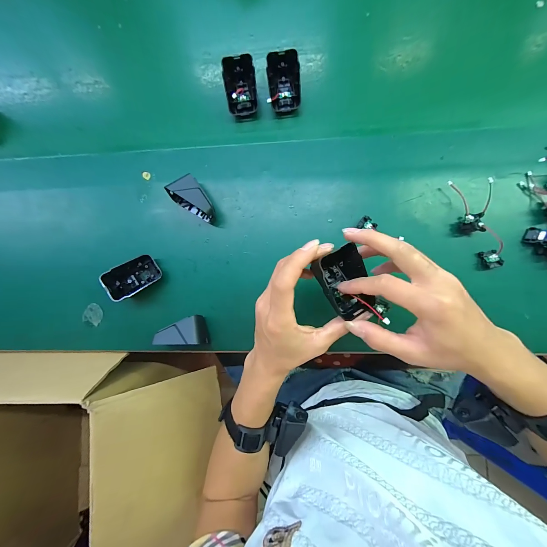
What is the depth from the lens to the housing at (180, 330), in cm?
34.0
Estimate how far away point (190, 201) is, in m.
0.32
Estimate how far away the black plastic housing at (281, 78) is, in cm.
34.5
